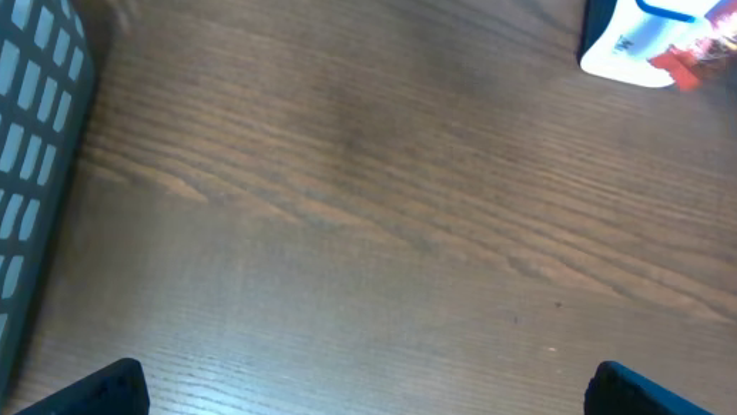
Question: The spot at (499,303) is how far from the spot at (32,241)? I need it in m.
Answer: 0.337

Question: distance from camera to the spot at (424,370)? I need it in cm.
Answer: 35.4

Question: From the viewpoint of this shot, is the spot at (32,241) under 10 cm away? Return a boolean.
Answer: false

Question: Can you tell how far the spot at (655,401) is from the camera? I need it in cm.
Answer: 7.5

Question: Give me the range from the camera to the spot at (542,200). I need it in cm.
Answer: 38.6

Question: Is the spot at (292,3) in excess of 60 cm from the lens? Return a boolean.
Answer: false

